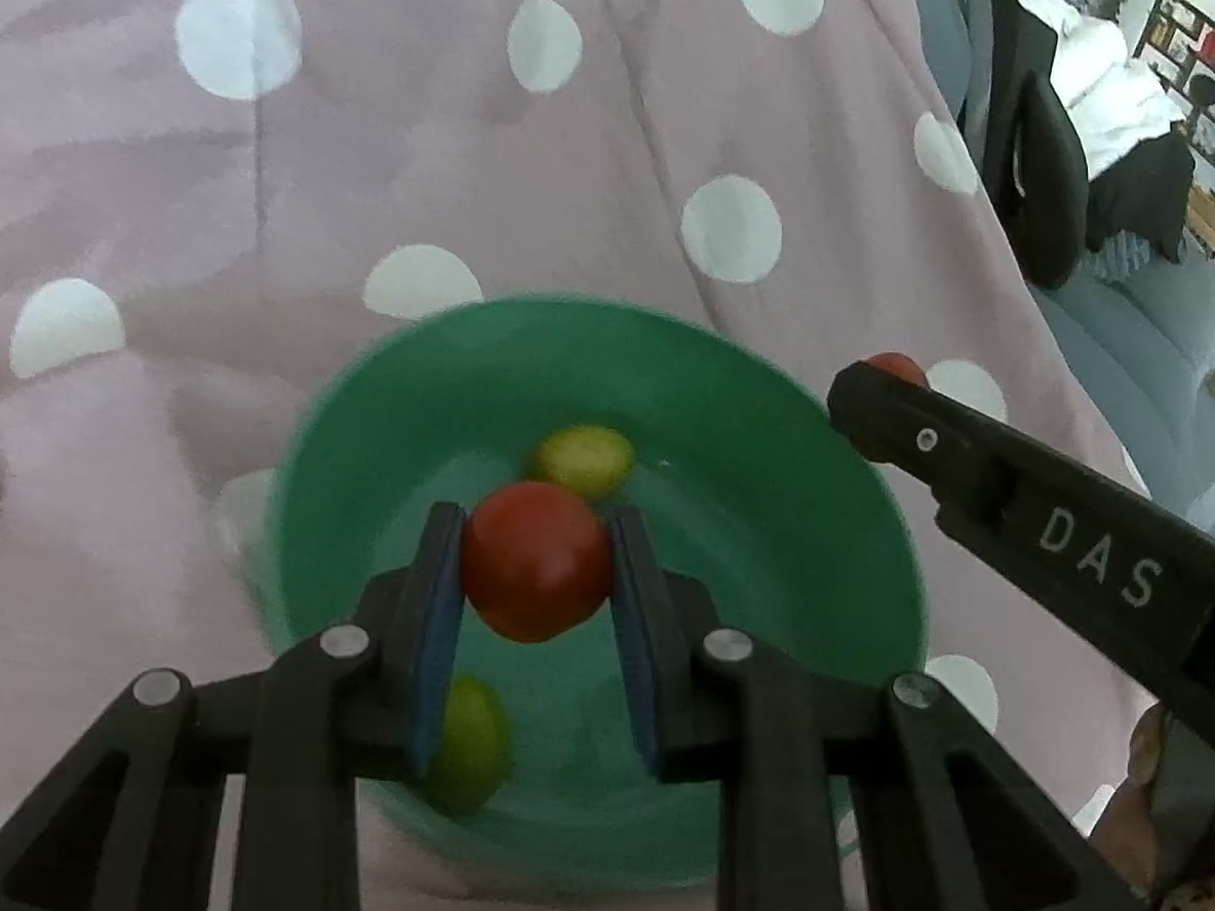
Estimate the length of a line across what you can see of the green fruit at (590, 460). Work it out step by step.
Actual size ~ 3.8 cm
Endpoints: (543, 441), (627, 476)
Apparent size = sqrt((627 - 543)**2 + (476 - 441)**2) = 91 px
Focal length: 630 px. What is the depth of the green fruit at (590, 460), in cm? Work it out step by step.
Depth = focal length * actual size / apparent size = 630 * 3.8 / 91 = 26.3 cm
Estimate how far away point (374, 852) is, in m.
0.134
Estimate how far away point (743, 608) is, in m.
0.239
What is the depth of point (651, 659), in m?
0.076
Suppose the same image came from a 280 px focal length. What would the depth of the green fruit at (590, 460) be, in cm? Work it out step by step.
Depth = focal length * actual size / apparent size = 280 * 3.8 / 91 = 11.7 cm
